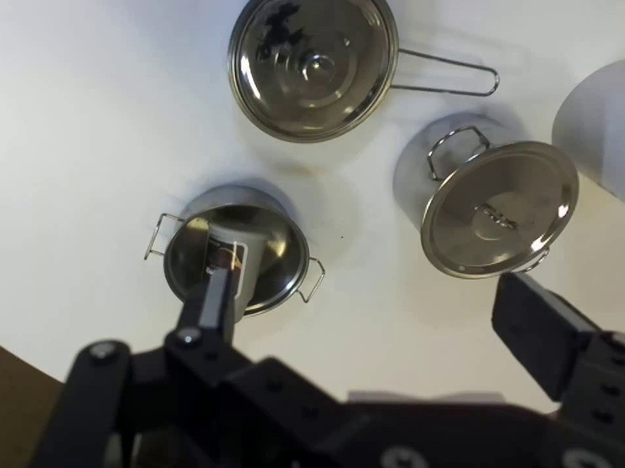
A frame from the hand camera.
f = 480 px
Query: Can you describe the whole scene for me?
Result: Several shiny metal pots sit on a white surface, seen from above. One has a long wire handle, and others have small wire loop handles on their sides. Dark gripper parts fill the lower edge of the view, and a brown area shows in the bottom left corner.
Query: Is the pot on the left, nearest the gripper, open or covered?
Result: Open, with no lid on
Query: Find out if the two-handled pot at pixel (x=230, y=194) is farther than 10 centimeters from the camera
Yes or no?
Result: yes
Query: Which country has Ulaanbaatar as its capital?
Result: Ulaanbaatar is the capital of Mongolia.
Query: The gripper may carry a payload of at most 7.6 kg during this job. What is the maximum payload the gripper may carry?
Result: The gripper may carry at most 7.6 kg.
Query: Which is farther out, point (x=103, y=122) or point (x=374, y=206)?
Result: Point (x=374, y=206) is deeper.
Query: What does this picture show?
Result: It shows metal cookware on a white surface, viewed from above a black robot gripper.
